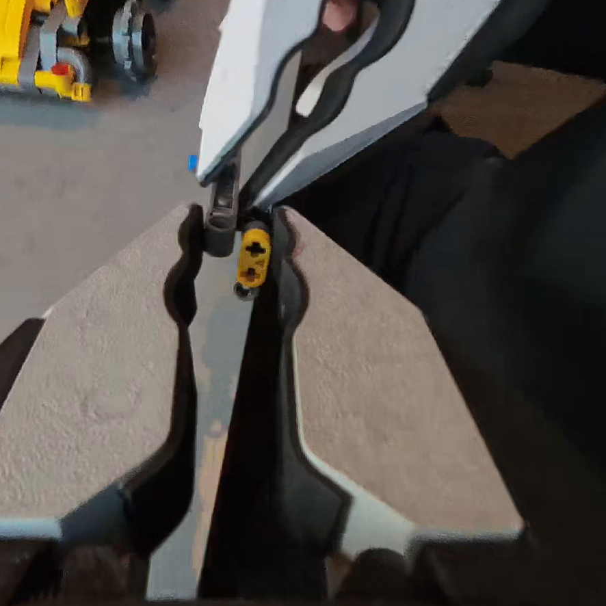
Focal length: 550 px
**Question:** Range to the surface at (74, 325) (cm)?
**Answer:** 8.9 cm

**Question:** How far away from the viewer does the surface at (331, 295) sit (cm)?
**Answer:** 10.1 cm

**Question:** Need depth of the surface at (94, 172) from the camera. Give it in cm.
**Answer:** 25.0 cm

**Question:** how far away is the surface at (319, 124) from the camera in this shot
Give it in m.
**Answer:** 0.149 m

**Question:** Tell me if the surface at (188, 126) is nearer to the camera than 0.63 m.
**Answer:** yes

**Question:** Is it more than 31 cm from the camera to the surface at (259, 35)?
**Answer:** no

